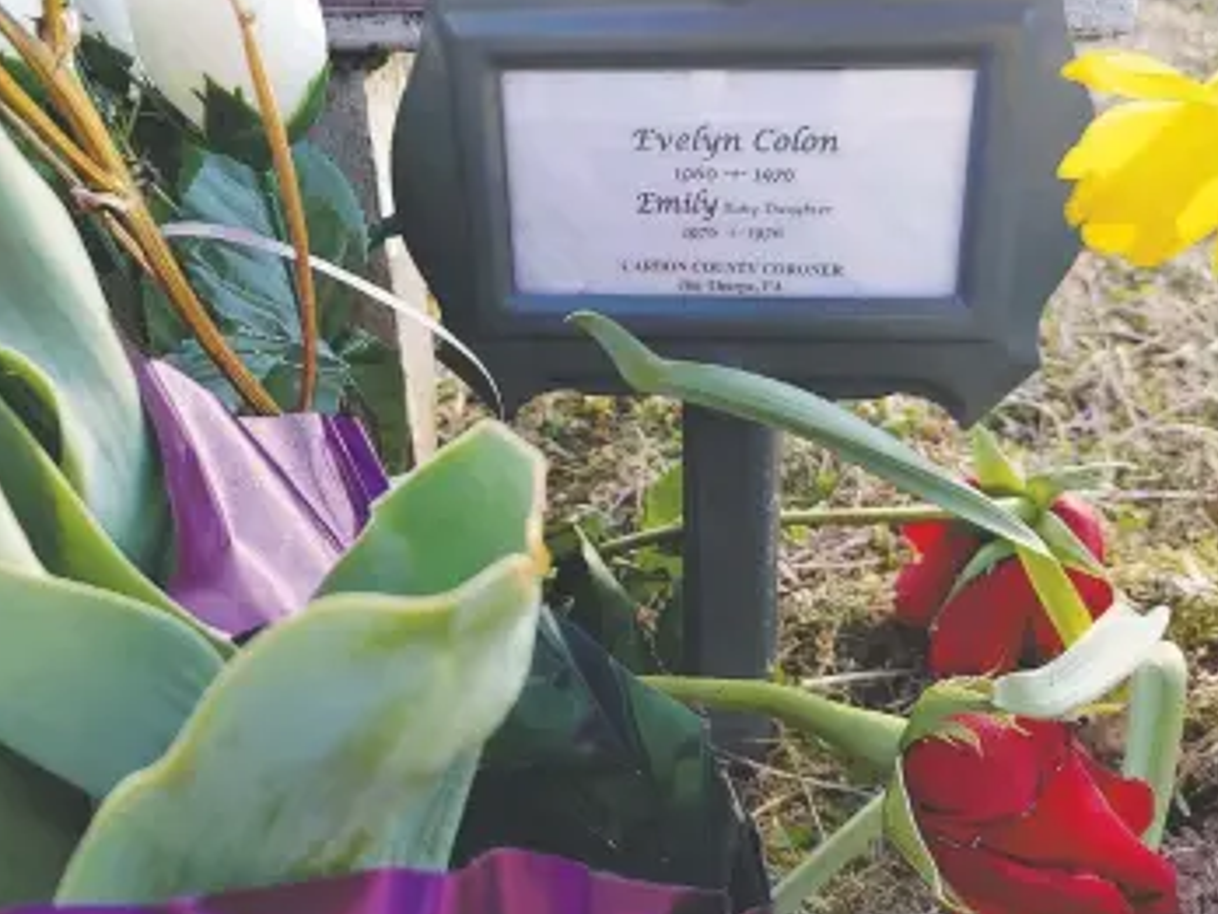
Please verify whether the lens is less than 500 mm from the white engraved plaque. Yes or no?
no
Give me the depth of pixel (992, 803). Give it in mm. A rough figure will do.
601
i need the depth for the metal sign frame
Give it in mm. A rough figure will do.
661
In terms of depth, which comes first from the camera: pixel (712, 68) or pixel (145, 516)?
pixel (145, 516)
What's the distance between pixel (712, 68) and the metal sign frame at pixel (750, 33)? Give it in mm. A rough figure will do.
15
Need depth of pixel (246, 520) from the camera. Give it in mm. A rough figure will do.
549
